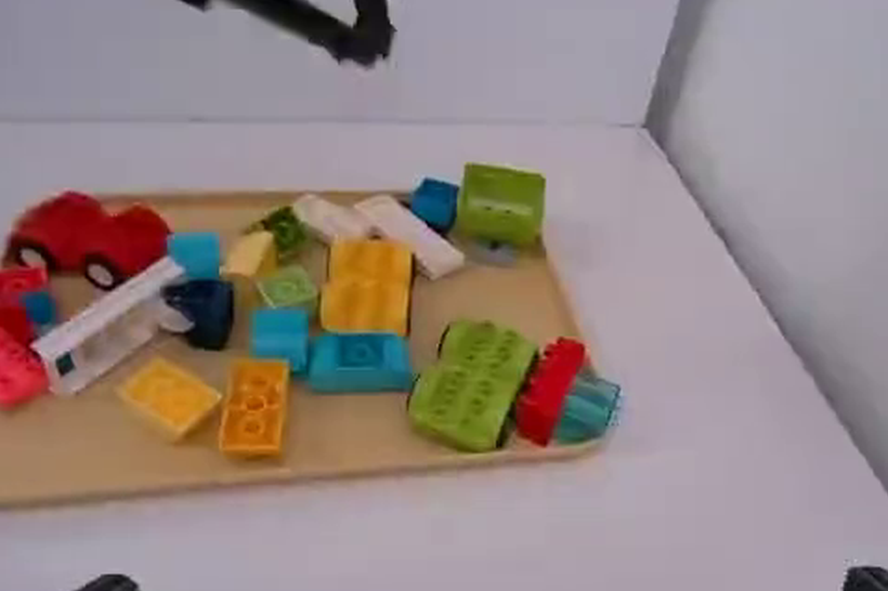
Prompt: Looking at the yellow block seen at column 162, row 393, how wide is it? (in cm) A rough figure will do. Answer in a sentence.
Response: It measures about 3 cm.

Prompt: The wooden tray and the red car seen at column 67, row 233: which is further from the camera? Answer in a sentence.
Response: I'd go with the red car.

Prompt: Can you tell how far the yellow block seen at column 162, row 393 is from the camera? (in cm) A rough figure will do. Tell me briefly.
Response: Roughly 41 cm.

